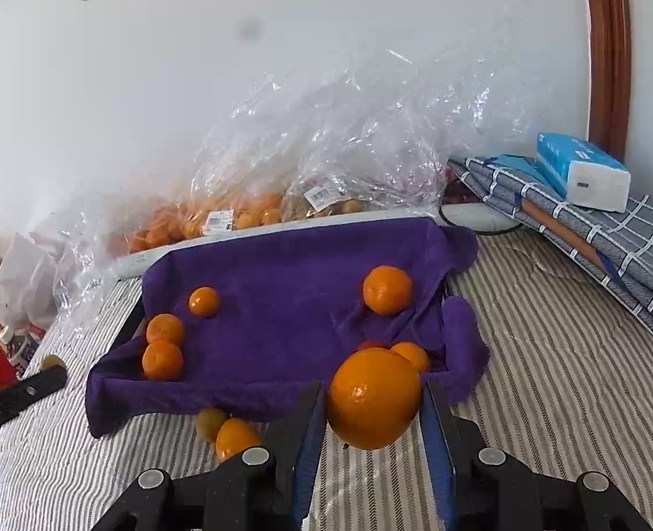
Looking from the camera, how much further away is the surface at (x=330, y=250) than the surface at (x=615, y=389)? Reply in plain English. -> Depth difference is 19.6cm.
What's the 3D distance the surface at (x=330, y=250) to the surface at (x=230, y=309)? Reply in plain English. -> Approximately 12.4cm.
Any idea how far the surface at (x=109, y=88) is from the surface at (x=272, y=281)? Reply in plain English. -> The distance is about 46.5cm.
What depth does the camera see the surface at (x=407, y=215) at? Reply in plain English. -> Roughly 37.3cm from the viewpoint.
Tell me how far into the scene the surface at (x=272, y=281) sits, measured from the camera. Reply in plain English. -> Close to 37.3cm.
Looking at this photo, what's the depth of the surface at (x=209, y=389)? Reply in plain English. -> 23.7cm.
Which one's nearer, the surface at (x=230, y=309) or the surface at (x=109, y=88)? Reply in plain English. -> The surface at (x=230, y=309) is closest.
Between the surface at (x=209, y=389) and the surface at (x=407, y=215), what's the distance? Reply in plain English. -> My estimate is 26.5cm.
